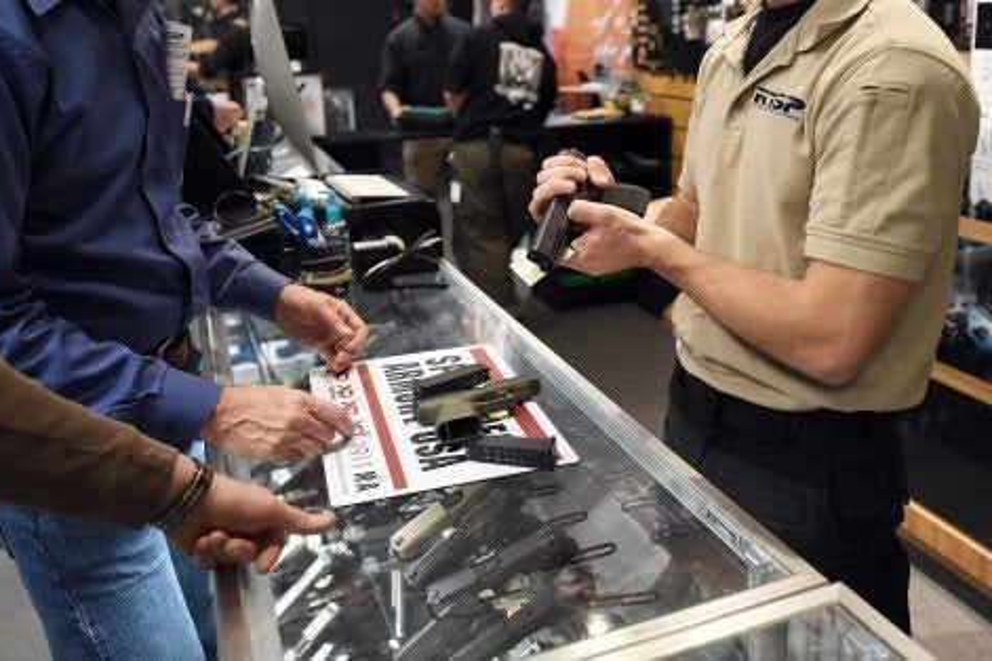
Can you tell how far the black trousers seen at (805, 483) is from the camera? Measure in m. About 2.0 metres
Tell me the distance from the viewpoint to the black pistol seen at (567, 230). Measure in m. About 1.8 metres
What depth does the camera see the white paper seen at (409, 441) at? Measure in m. About 1.8 metres
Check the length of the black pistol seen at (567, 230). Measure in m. About 0.2 metres
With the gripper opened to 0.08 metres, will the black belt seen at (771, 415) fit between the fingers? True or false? True
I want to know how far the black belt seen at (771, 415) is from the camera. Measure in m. About 1.9 metres
